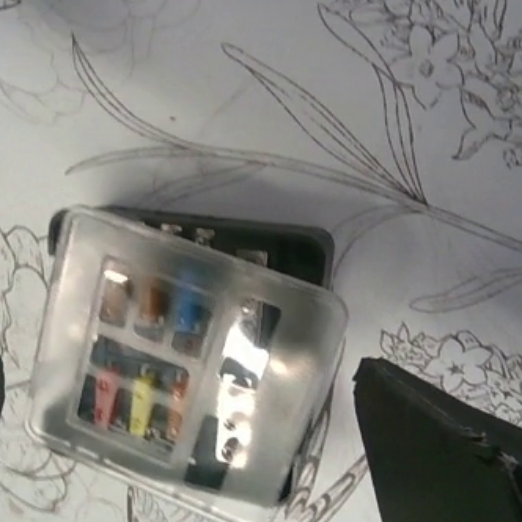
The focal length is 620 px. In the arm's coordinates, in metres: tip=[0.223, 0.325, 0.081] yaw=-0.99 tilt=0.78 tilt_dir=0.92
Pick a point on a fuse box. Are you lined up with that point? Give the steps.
Fuse box: at (191, 348)
Spot straight below the gripper: (205, 340)
Gap right in the image ≈ -0.004 m
Gap up in the image ≈ -0.003 m
Image right, in the arm's axes = (cos(yaw), sin(yaw)) = (cos(-0.99), sin(-0.99)) = (0.549, -0.836)
Image up, in the arm's axes = (-sin(yaw), cos(yaw)) = (0.836, 0.549)
Move = gap right · image right + gap up · image up = -0.004 · (0.549, -0.836) + (-0.003) · (0.836, 0.549) = (-0.005, 0.002) m
Target = tip + move = (0.223, 0.325) + (-0.005, 0.002) = (0.218, 0.327) m
Distance to move = √((-0.005)² + 0.002²) = 0.005 m
Lined up (within 0.02 m)? 0.005 < 0.02, so yes
